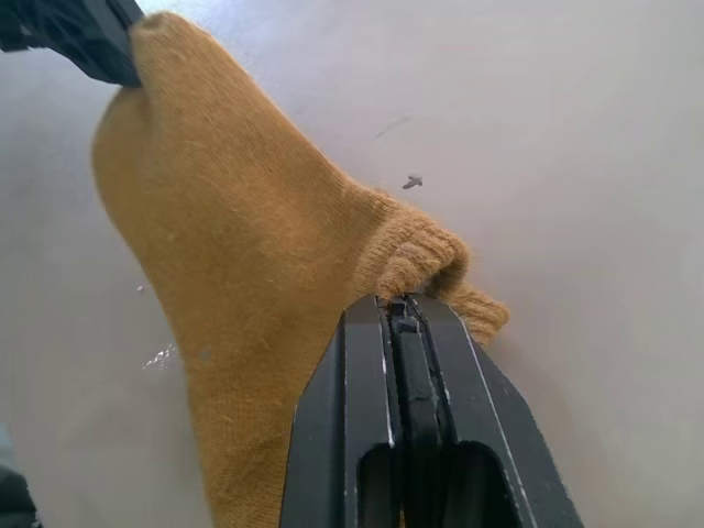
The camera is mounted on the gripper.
* **camera depth of the point at x=378, y=22 (cm):** 24.6
* **the point at x=207, y=315 depth (from camera) (cm):** 13.1
* **farther one between the point at x=121, y=407 and the point at x=224, y=300:** point at x=121, y=407
* **distant one of the point at x=659, y=431, the point at x=121, y=54:** point at x=121, y=54
* **the point at x=286, y=243 distance to camera (cm):** 12.8
